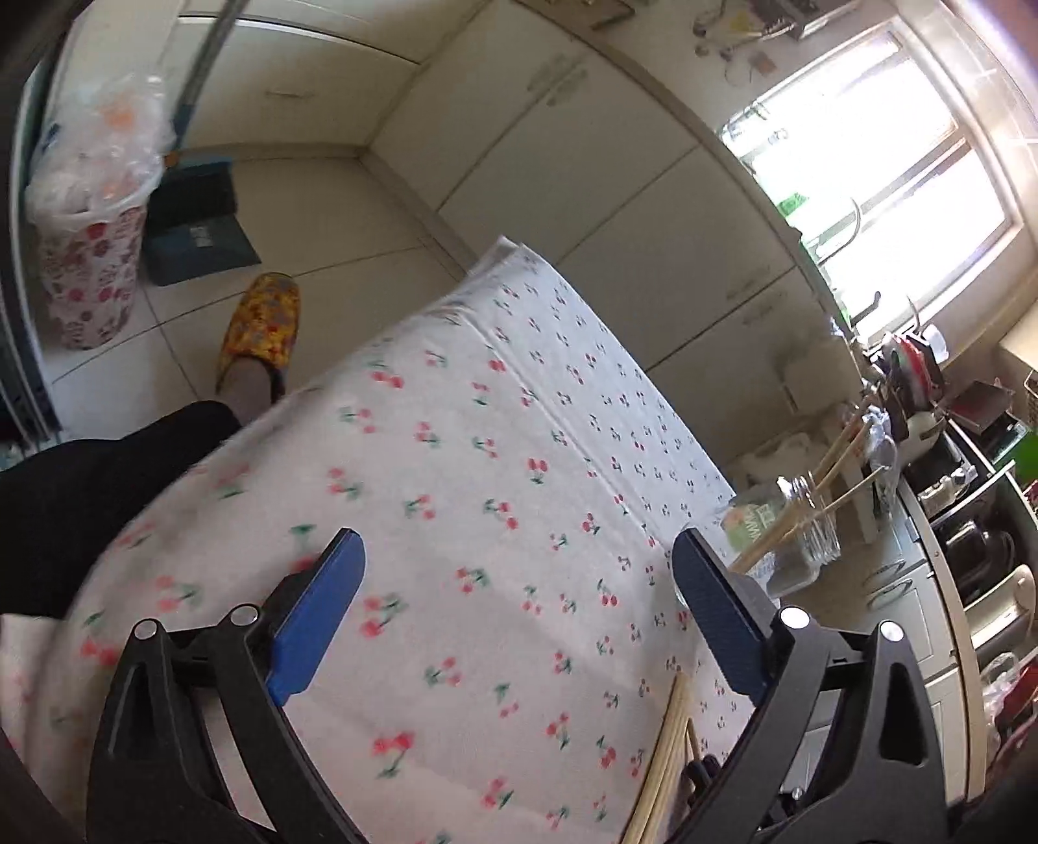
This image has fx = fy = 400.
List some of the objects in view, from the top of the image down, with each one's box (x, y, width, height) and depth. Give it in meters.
- white kitchen cabinet: [441, 54, 255, 208], 0.791 m
- white kitchen cabinet: [559, 148, 234, 220], 0.843 m
- white kitchen cabinet: [647, 269, 182, 196], 0.956 m
- orange patterned slipper: [217, 273, 83, 128], 0.436 m
- clear glass jar: [718, 475, 122, 124], 0.199 m

